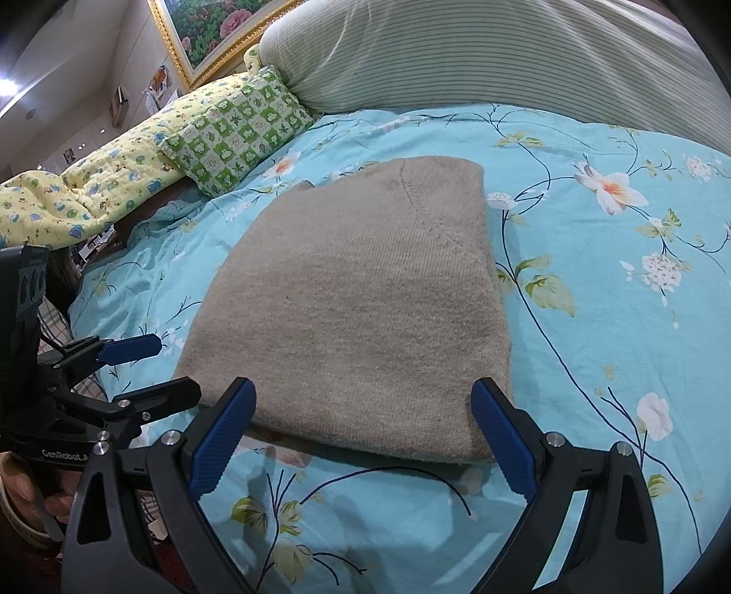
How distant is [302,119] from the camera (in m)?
0.551

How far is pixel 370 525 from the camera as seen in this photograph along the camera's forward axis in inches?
4.40

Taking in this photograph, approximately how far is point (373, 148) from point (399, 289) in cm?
33.7

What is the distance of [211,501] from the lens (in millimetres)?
133

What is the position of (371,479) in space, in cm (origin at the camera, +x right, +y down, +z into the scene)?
(0.4, 9.2, 12.9)

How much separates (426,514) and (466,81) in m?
0.586

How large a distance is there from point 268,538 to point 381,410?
0.111 metres

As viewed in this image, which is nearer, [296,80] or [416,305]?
[416,305]

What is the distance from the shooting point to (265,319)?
0.161 m

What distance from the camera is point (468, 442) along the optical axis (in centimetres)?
10.3

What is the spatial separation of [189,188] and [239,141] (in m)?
0.153

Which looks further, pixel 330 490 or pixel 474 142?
pixel 474 142

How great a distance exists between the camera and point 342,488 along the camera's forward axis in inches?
5.05

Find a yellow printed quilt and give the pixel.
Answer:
(92, 182)

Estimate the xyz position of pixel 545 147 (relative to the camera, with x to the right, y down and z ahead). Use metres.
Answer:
(0.243, -0.210, 0.278)

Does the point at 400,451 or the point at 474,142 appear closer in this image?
the point at 400,451

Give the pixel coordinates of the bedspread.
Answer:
[616, 273]

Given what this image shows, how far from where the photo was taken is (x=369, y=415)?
4.83 inches

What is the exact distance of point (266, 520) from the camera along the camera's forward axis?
124 mm
